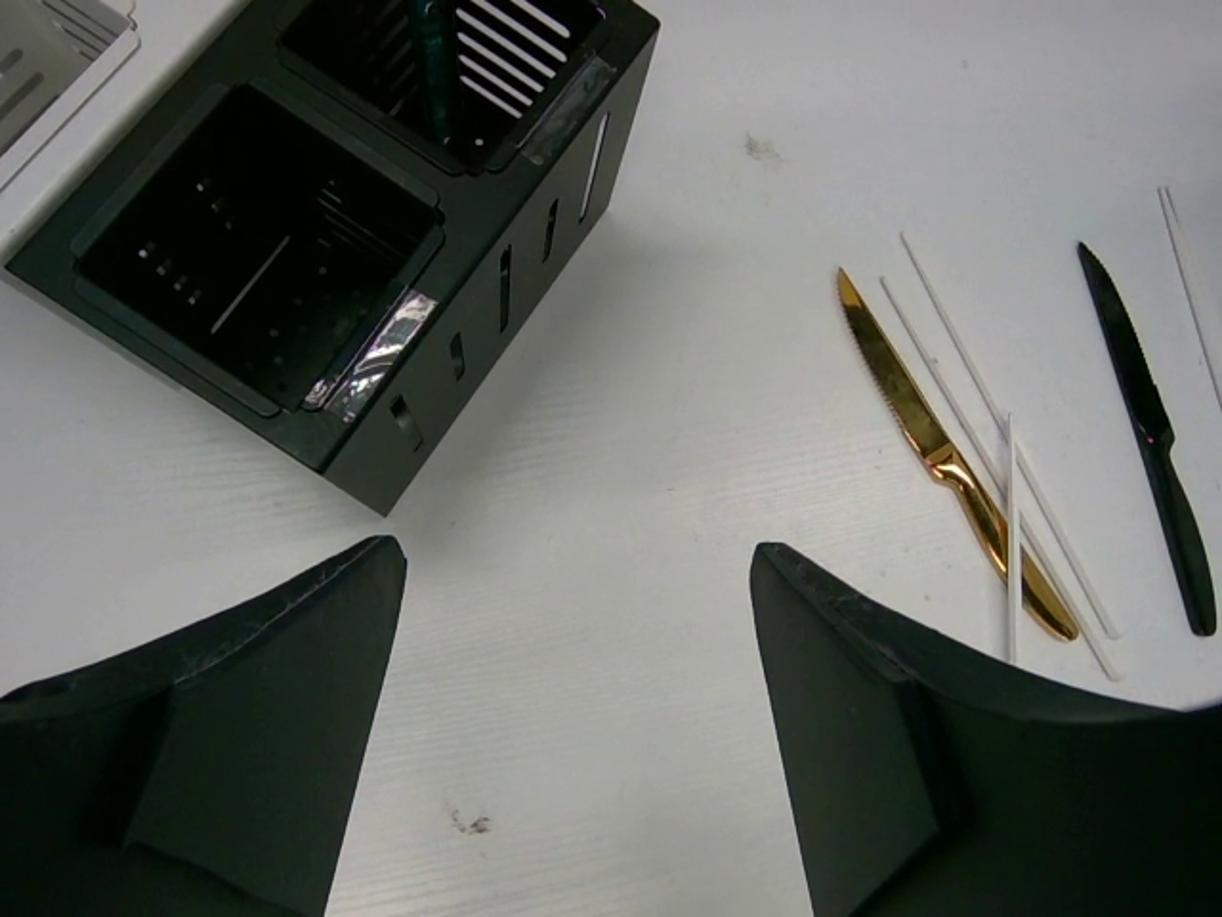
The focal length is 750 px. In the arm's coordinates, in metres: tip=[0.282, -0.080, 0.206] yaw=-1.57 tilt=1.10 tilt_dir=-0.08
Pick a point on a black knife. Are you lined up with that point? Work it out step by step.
Black knife: at (1152, 425)
Going straight down, the gripper lands at: (525, 597)
Gap right in the picture ≈ 0.326 m
Gap up in the picture ≈ 0.094 m
Picture right, in the arm's axes = (cos(yaw), sin(yaw)) = (cos(-1.57), sin(-1.57)) = (0.001, -1.000)
Picture up, in the arm's axes = (-sin(yaw), cos(yaw)) = (1.000, 0.001)
Move = gap right × picture right + gap up × picture up = 0.326 × (0.001, -1.000) + 0.094 × (1.000, 0.001) = (0.094, -0.326) m
New position = tip + move = (0.282, -0.080) + (0.094, -0.326) = (0.376, -0.406) m
Length of the move = √(0.094² + (-0.326)²) = 0.339 m
Lined up (within 0.02 m)? 0.339 ≥ 0.02, so no
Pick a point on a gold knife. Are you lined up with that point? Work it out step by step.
Gold knife: at (902, 392)
Going straight down, the gripper lands at: (525, 597)
Gap right in the picture ≈ 0.185 m
Gap up in the picture ≈ 0.104 m
Picture right, in the arm's axes = (cos(yaw), sin(yaw)) = (cos(-1.57), sin(-1.57)) = (0.001, -1.000)
Picture up, in the arm's axes = (-sin(yaw), cos(yaw)) = (1.000, 0.001)
Move = gap right × picture right + gap up × picture up = 0.185 × (0.001, -1.000) + 0.104 × (1.000, 0.001) = (0.104, -0.185) m
New position = tip + move = (0.282, -0.080) + (0.104, -0.185) = (0.386, -0.265) m
Length of the move = √(0.104² + (-0.185)²) = 0.212 m
Lined up (within 0.02 m)? 0.212 ≥ 0.02, so no
